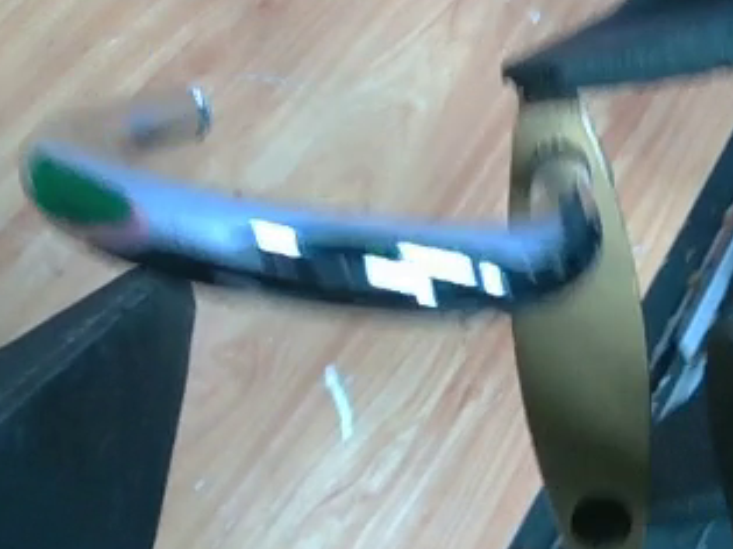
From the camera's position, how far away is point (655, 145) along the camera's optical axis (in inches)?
23.26

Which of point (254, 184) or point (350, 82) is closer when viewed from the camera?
point (254, 184)

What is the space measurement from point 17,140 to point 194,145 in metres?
0.077

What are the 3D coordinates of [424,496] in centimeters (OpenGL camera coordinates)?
(2.8, -10.4, -48.0)

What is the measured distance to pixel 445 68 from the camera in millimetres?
540

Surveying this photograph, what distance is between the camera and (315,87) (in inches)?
19.90

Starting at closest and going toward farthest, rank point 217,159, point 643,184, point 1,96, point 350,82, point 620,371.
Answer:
point 620,371
point 1,96
point 217,159
point 350,82
point 643,184

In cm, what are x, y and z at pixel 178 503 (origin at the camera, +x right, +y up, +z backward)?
(-7.8, -9.5, -43.4)

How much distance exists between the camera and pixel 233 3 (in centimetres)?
49.7

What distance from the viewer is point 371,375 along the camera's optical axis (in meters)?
0.483

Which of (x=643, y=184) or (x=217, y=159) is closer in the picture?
(x=217, y=159)

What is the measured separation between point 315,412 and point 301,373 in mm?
19

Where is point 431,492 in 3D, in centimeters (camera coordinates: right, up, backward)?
(3.2, -10.2, -48.3)

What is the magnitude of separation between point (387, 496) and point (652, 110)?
28.8cm

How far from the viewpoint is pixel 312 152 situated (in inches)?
19.54

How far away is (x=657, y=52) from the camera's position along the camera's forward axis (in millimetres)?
135

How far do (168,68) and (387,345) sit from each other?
0.167 m

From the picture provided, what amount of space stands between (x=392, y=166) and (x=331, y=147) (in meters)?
0.034

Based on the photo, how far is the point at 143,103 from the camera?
467 mm

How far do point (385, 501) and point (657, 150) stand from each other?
10.70 inches

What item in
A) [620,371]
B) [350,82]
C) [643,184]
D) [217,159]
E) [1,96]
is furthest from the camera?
[643,184]

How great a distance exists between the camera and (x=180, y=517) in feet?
1.420
